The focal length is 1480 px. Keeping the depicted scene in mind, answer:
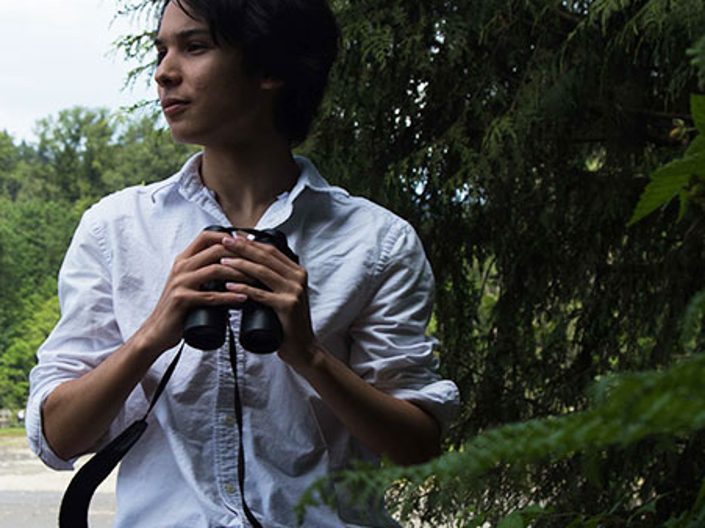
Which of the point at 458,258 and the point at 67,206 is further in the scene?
the point at 67,206

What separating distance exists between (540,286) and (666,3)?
141cm

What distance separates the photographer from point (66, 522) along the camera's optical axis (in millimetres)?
2113

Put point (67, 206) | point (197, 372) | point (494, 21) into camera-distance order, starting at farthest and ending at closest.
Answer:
point (67, 206) → point (494, 21) → point (197, 372)

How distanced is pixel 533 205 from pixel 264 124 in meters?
3.36

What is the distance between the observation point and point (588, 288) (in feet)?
19.3

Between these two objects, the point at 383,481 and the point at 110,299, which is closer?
the point at 383,481

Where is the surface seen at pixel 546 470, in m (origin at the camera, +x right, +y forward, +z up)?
(0.75, 5.85, -0.80)

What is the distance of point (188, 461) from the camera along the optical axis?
2142 millimetres

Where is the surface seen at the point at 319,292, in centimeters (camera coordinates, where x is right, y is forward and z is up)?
(-5, 225, -4)

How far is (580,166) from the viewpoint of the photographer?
18.5ft

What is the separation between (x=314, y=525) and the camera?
2.13 meters

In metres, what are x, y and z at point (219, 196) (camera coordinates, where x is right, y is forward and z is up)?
(-0.22, 2.41, 0.11)

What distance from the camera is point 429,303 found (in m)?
2.34

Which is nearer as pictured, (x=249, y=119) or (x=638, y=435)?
(x=638, y=435)

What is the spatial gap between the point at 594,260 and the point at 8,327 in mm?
36807

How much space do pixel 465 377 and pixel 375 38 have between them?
143 cm

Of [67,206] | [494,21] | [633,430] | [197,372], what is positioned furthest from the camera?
[67,206]

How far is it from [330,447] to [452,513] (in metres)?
2.36

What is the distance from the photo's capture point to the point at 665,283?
5556mm

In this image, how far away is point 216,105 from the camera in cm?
228

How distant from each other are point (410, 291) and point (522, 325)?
12.1 feet

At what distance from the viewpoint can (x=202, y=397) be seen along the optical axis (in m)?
2.16
